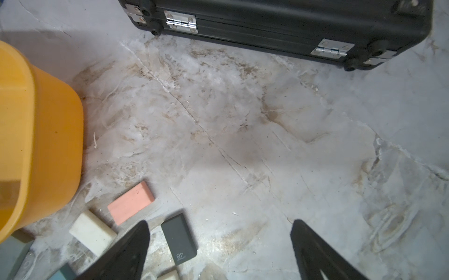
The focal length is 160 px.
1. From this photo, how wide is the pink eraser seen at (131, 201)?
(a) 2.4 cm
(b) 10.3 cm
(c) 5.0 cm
(a) 2.4 cm
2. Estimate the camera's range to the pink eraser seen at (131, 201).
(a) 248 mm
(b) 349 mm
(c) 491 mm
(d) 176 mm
(d) 176 mm
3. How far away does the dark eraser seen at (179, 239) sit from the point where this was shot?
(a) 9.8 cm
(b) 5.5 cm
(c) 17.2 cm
(c) 17.2 cm
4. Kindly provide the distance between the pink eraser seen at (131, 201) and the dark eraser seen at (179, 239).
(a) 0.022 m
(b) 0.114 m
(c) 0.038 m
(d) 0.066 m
(d) 0.066 m
